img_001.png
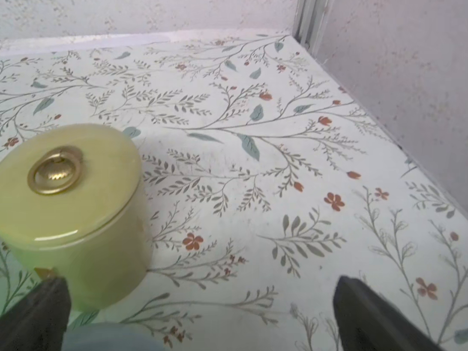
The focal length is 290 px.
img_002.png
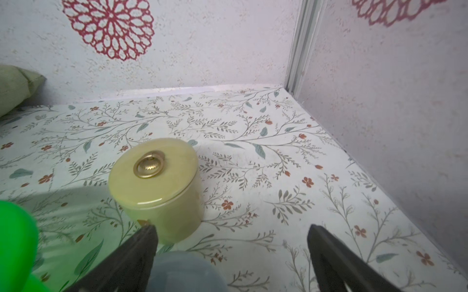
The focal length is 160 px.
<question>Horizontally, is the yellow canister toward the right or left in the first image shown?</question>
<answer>Left</answer>
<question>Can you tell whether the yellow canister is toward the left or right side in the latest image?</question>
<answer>Left</answer>
